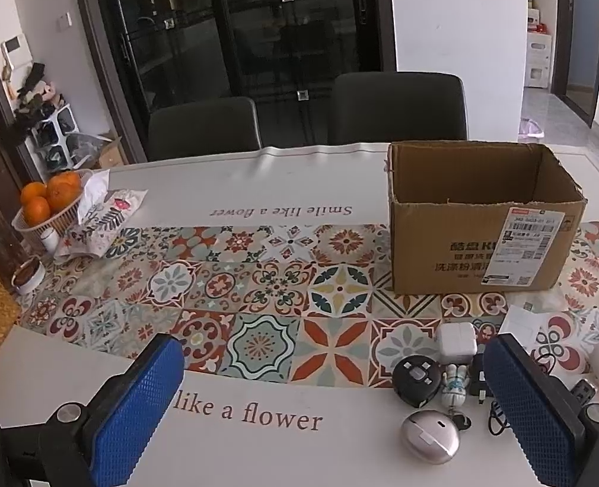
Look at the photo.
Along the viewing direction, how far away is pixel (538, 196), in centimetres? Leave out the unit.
45.9
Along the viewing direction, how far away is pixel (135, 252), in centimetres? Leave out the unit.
65.3
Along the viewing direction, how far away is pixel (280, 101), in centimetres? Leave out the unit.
173.9
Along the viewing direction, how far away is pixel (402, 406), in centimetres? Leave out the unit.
35.5
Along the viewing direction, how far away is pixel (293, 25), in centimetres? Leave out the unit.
147.0
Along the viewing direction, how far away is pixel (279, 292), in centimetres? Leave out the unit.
51.6
